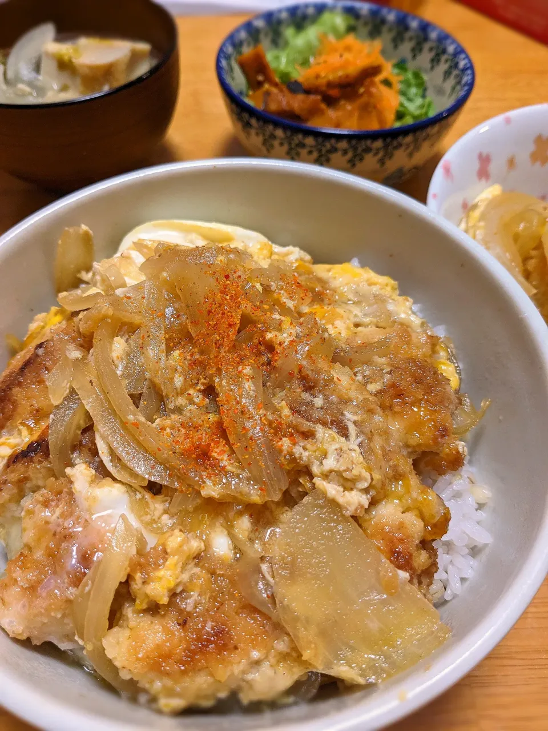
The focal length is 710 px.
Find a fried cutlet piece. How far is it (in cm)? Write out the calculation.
Pixel: (204, 643)
Endpoints: (107, 633), (299, 655)
Apparent span = sqrt((299 - 107)^2 + (655 - 633)^2) = 193 px
Actual span ≈ 5.2 cm
Distance = focal length * actual span / apparent span = 710 * 5.2 / 193 = 19.1 cm
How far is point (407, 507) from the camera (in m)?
0.207
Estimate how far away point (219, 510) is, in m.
0.205
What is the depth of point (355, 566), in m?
0.192
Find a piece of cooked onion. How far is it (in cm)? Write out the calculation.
Pixel: (347, 598)
Endpoints: (287, 521), (404, 668)
Apparent span = sqrt((404 - 287)^2 + (668 - 521)^2) = 188 px
Actual span ≈ 5.1 cm
Distance = focal length * actual span / apparent span = 710 * 5.1 / 188 = 19.3 cm
